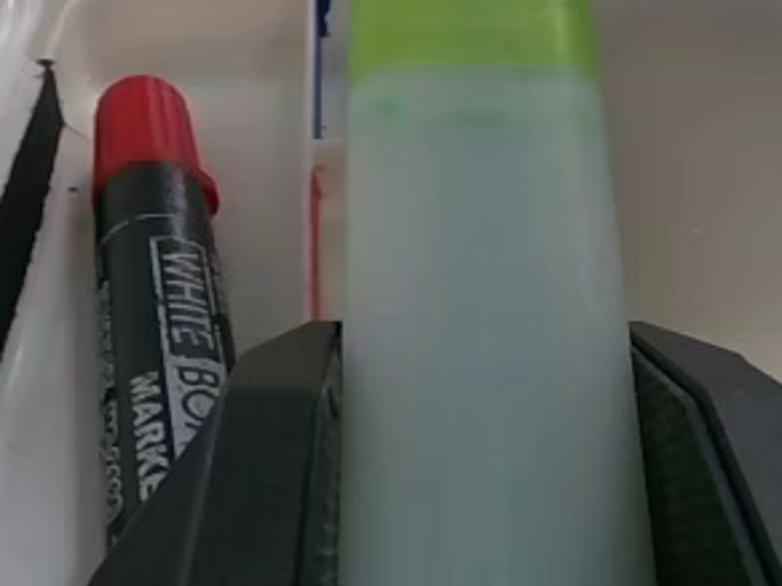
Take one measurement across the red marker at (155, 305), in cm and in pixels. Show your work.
Physical span ≈ 1.7 cm
Edge pixels: (99, 308), (225, 303)
Span in the image = √((225 - 99)² + (308 - 303)²) = 126 px
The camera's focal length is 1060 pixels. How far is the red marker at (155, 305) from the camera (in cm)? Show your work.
Distance = focal length × physical span / span in the image = 1060 × 1.7 / 126 = 14.3 cm
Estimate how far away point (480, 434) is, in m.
0.084
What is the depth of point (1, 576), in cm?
13.2
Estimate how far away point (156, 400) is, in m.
0.131
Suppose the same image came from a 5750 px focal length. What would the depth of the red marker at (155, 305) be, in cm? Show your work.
Distance = focal length × physical span / span in the image = 5750 × 1.7 / 126 = 77.6 cm
